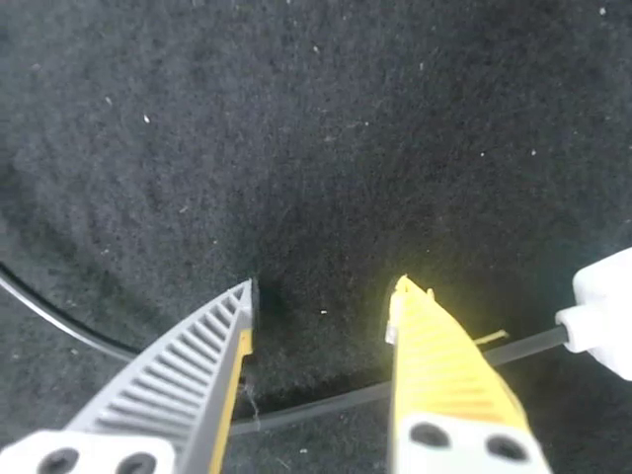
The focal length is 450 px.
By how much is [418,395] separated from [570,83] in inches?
3.46

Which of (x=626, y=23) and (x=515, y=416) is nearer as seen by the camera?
(x=515, y=416)

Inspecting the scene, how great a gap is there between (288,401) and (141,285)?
0.052 meters

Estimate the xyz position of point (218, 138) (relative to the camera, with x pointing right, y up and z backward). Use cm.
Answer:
(-2.2, 2.3, -11.4)

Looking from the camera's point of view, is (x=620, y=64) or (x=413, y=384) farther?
(x=620, y=64)

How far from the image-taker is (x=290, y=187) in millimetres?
117

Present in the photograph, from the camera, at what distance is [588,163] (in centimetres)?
11.8

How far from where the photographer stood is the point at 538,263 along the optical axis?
0.122 meters

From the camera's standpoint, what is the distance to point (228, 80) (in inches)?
4.40

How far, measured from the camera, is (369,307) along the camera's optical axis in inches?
4.85

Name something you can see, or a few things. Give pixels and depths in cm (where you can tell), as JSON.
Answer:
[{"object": "white outlet socket", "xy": [607, 311], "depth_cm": 11.4}, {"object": "black cable", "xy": [326, 400]}]

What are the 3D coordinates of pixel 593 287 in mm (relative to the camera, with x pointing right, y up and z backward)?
(75, -15, -117)

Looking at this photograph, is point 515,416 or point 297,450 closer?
point 515,416

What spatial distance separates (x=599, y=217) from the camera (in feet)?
0.396

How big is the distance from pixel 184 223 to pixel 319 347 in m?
0.050

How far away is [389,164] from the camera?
0.117m

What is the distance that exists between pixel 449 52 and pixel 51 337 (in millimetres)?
127

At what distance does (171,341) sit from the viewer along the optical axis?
0.095 m
